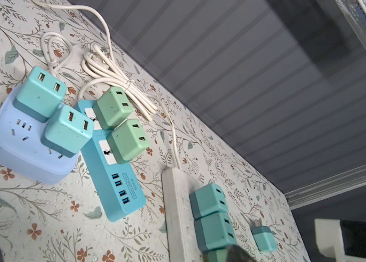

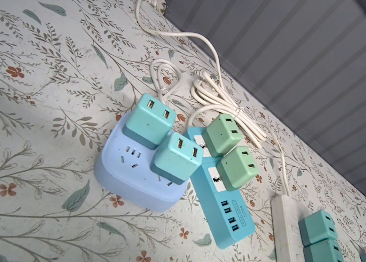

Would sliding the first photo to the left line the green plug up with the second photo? no
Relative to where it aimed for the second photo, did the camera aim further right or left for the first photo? right
